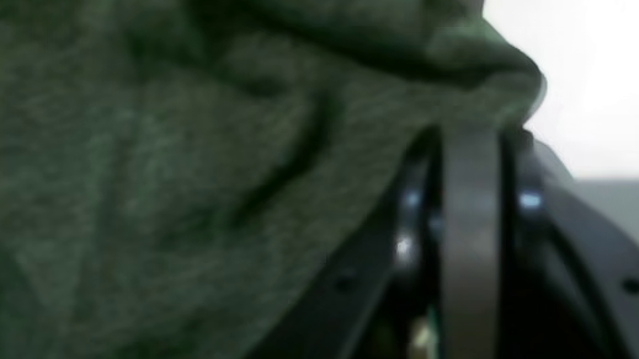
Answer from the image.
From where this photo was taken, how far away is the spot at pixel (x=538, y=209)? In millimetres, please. Estimated at 92 millimeters.
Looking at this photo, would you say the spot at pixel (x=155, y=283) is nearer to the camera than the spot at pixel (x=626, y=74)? No
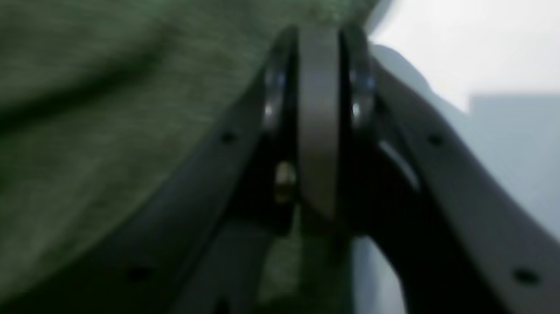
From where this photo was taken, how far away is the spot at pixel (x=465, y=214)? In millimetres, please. Estimated at 64 millimeters.
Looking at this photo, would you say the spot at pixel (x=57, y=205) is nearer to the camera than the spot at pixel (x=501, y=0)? No
